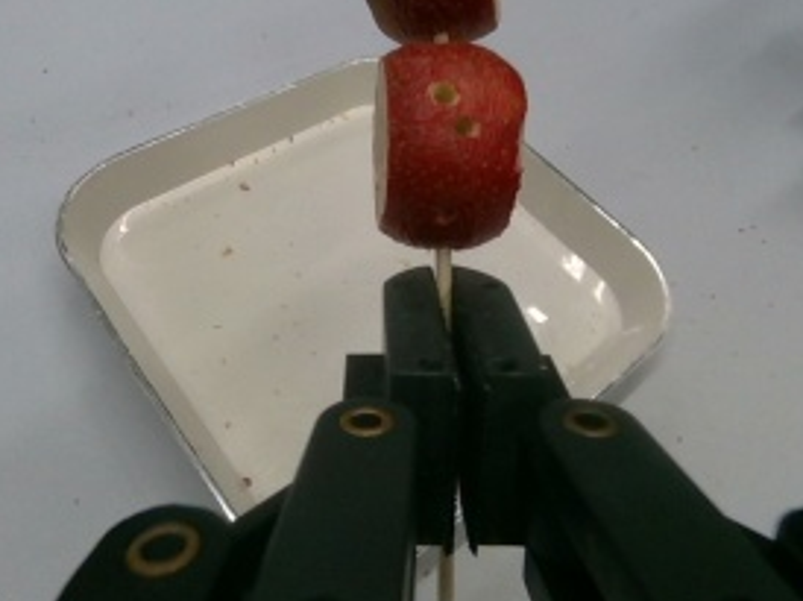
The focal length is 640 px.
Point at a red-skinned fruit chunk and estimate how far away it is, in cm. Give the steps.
Location: (449, 92)
Opposite edges: (443, 248), (454, 46)
Apparent size = √((454 − 443)² + (248 − 46)²) = 202 px
Real size ≈ 2.8 cm
Distance = focal length × real size ÷ apparent size = 640 × 2.8 ÷ 202 = 8.9 cm
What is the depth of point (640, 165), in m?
0.257
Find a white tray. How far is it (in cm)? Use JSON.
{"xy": [230, 256], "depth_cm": 20.5}
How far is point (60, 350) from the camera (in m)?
0.184
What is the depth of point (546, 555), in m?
0.072
